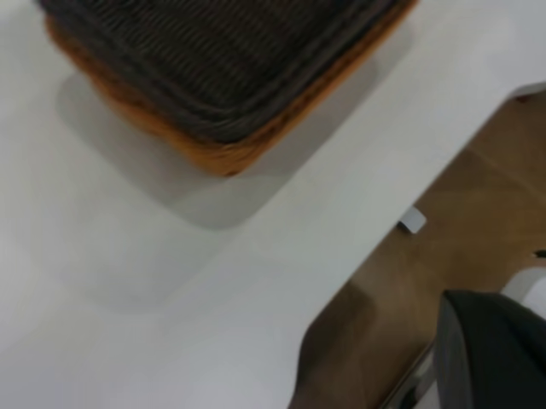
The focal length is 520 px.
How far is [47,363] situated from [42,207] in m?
0.114

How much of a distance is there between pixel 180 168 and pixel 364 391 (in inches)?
36.57

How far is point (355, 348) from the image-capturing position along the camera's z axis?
122.2cm

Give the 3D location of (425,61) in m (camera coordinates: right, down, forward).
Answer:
(0.132, -0.134, 0.474)

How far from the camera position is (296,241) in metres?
0.389

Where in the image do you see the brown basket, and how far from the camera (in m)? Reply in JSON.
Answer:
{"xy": [214, 154], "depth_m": 0.352}

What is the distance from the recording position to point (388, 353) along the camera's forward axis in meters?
1.221

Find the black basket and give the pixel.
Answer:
[221,52]

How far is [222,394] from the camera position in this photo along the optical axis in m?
0.337

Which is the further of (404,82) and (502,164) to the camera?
(502,164)

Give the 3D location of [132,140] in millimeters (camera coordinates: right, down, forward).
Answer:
(-116, -56, 418)

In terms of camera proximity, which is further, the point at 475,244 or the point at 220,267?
the point at 475,244

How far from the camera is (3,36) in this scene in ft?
1.482

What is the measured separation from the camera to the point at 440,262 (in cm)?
132.8

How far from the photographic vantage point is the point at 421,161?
42.9 centimetres

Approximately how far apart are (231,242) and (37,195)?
14.8 cm

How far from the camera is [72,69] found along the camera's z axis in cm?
44.3

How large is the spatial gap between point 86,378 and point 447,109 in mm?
352

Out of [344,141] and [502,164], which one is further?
[502,164]
